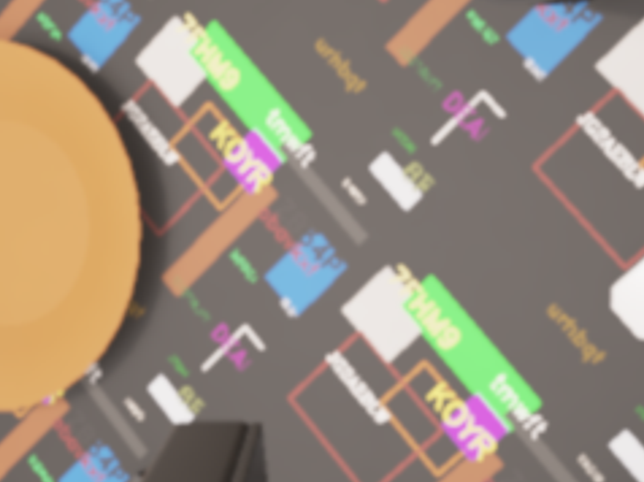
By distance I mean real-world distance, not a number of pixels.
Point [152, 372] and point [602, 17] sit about 27.7 centimetres from each other.
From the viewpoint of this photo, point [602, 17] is 45.5 centimetres away.
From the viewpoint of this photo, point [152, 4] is 54.4 centimetres away.
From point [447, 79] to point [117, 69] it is 17.2 centimetres.
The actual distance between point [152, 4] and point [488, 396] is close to 24.8 centimetres.
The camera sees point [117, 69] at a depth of 55.5 centimetres.
